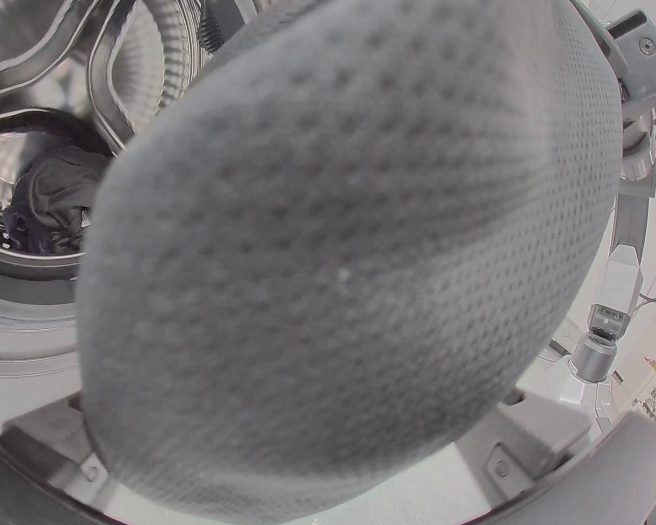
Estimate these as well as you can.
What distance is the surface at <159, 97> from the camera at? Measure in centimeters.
31.2 cm
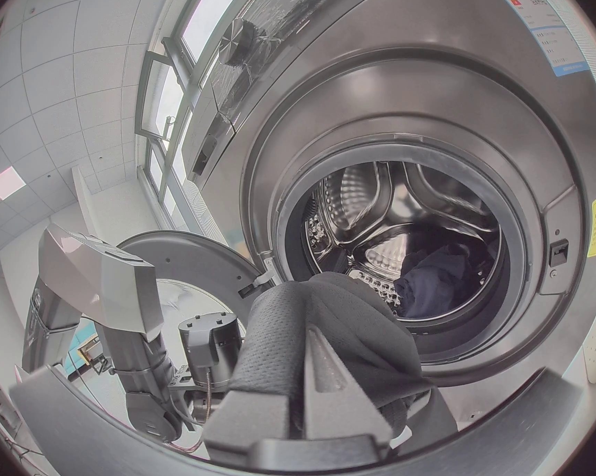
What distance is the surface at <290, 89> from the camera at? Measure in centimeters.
14.0 cm
